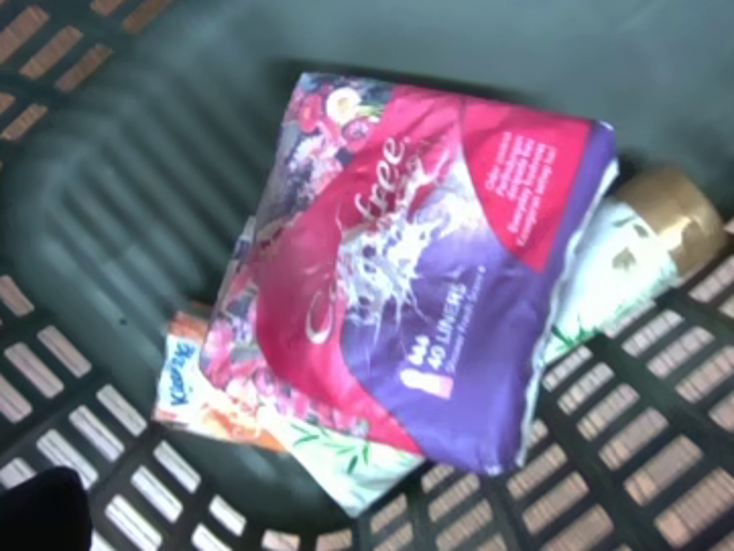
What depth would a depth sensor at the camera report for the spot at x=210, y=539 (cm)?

29.1 cm.

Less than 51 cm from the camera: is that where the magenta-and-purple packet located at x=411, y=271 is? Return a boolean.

True

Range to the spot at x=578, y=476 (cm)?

23.6 cm.

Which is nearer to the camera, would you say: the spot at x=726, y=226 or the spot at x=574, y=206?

The spot at x=574, y=206.

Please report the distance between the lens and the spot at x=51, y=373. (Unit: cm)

28.6 cm.

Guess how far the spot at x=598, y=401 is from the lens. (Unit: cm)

26.1 cm.

